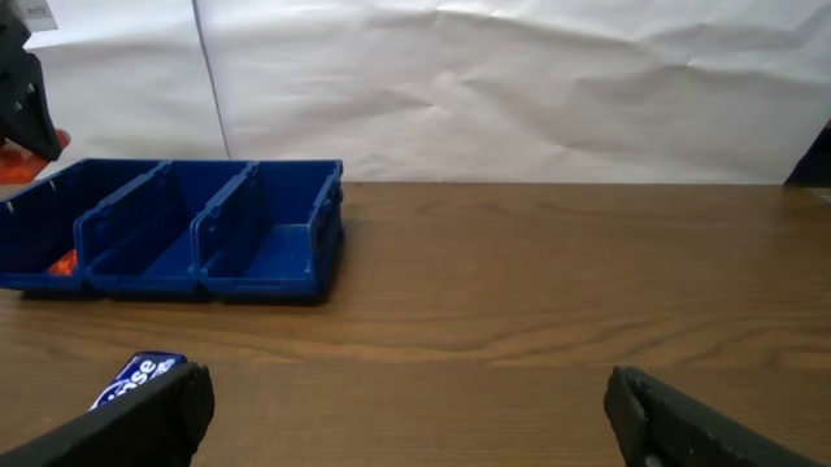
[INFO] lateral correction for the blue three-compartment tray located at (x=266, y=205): 17 centimeters to the left.
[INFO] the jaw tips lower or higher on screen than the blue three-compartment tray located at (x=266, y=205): Lower.
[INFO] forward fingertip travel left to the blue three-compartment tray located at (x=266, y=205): 36 centimeters.
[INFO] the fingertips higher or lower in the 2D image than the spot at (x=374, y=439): Higher.
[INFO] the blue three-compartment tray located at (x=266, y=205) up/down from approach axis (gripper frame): 12 centimeters down.
